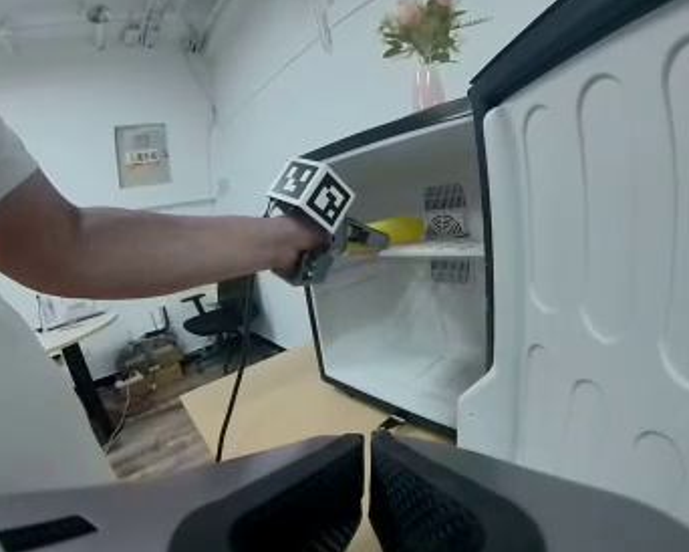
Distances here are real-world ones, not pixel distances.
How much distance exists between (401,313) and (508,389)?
438 millimetres

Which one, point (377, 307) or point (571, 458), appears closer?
point (571, 458)

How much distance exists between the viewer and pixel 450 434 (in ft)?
1.337

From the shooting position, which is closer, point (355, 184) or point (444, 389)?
point (444, 389)

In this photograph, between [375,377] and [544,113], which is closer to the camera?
[544,113]

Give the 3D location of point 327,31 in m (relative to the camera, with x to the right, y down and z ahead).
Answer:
(-0.109, -1.282, 1.358)

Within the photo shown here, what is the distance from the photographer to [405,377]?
1.831ft

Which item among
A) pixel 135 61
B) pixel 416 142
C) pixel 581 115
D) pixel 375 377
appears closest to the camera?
pixel 581 115

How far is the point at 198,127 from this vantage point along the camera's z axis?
2587mm

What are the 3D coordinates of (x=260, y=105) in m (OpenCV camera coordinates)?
(-0.595, -1.187, 1.957)

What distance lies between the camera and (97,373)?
85.22 inches

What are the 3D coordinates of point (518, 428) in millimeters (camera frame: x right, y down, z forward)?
(168, 149, 250)

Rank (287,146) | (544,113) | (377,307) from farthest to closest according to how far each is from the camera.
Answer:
(287,146)
(377,307)
(544,113)

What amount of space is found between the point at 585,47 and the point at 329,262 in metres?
0.378

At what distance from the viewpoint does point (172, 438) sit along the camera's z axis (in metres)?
1.571

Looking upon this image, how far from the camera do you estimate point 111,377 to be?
2.238 metres

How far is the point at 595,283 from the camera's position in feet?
0.478

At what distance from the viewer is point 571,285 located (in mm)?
168

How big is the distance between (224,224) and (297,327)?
1966 millimetres

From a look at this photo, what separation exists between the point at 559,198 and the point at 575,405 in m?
0.144

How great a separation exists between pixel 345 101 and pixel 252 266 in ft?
4.355

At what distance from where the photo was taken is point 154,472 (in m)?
1.291

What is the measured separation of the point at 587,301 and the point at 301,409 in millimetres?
556
